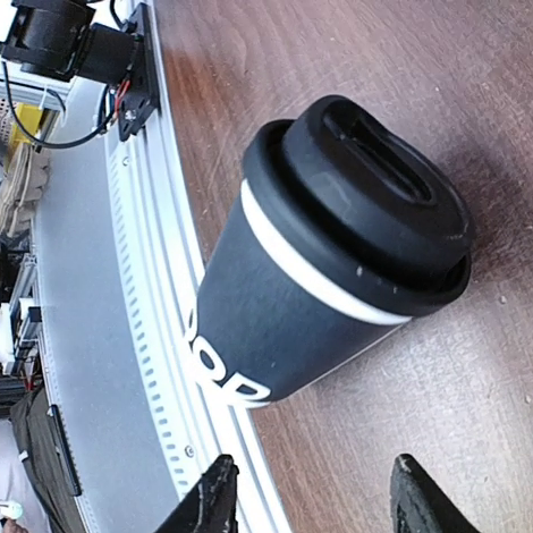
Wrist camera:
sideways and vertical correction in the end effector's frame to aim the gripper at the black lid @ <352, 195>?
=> right 0.9 centimetres and up 6.5 centimetres
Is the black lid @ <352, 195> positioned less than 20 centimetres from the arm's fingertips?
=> yes
